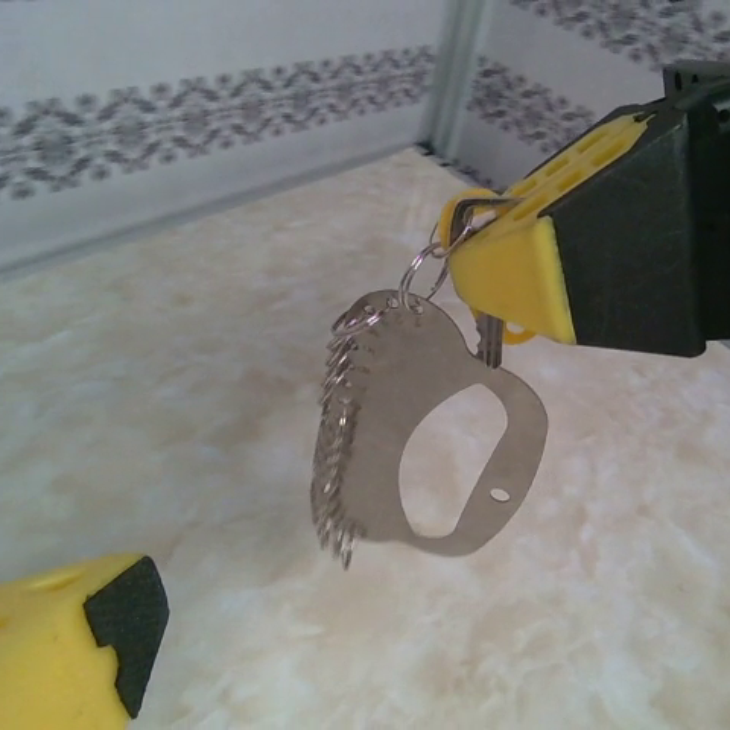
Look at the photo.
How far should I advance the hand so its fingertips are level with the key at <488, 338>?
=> 10.0 cm
